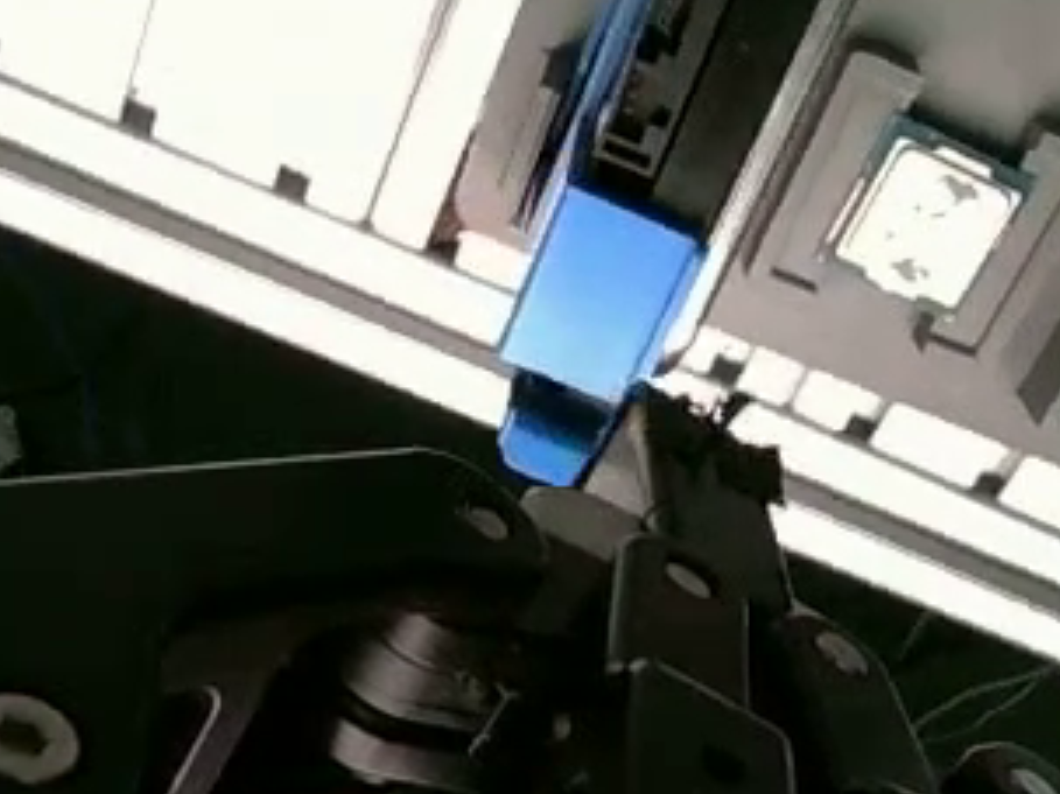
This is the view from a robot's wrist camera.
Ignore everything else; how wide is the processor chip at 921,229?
Approximately 1.3 inches.
